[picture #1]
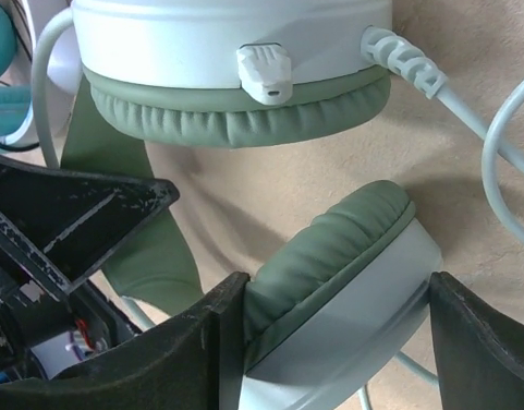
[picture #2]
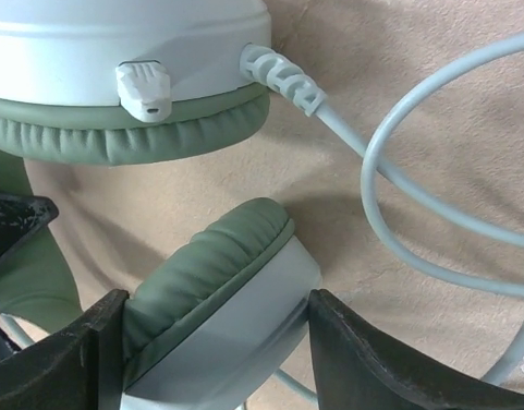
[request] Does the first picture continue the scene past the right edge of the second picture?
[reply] no
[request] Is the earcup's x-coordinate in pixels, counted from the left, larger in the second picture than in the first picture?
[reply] no
